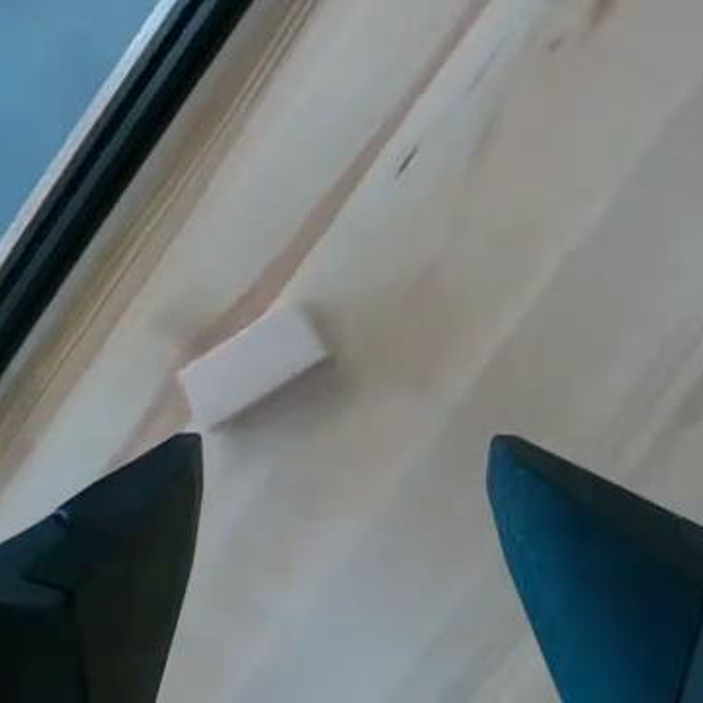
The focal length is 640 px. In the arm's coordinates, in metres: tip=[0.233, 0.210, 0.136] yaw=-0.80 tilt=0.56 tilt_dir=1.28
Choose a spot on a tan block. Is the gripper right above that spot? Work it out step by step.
Tan block: pixel (252, 368)
Spot straight below the gripper: (436, 454)
Offset right in the picture ≈ -0.072 m
Offset up in the picture ≈ 0.035 m
Picture right, in the arm's axes = (cos(yaw), sin(yaw)) = (cos(-0.80), sin(-0.80)) = (0.697, -0.717)
Picture up, in the arm's axes = (-sin(yaw), cos(yaw)) = (0.717, 0.697)
Move = offset right * picture right + offset up * picture up = -0.072 * (0.697, -0.717) + 0.035 * (0.717, 0.697) = (-0.025, 0.076) m
Target = tip + move = (0.233, 0.210) + (-0.025, 0.076) = (0.208, 0.286) m
Distance to move = sqrt((-0.025)^2 + 0.076^2) = 0.080 m
Lined up (within 0.02 m)? 0.080 >= 0.02, so no
